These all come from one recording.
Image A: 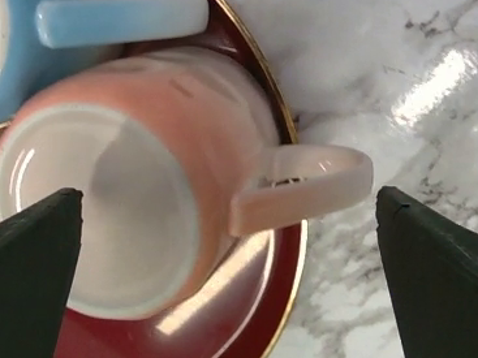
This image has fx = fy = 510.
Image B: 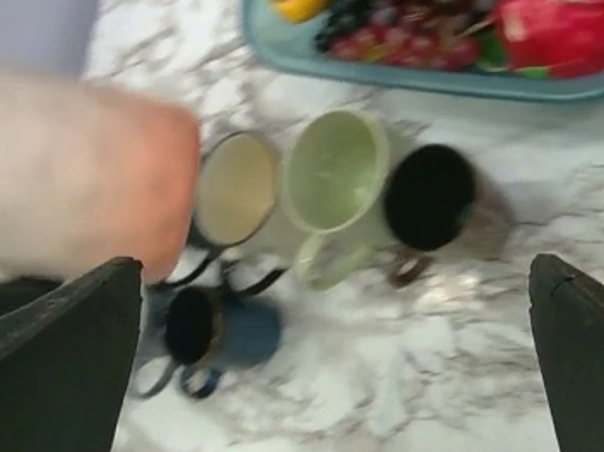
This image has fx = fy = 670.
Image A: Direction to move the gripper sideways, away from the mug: right.
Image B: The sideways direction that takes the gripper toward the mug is left.
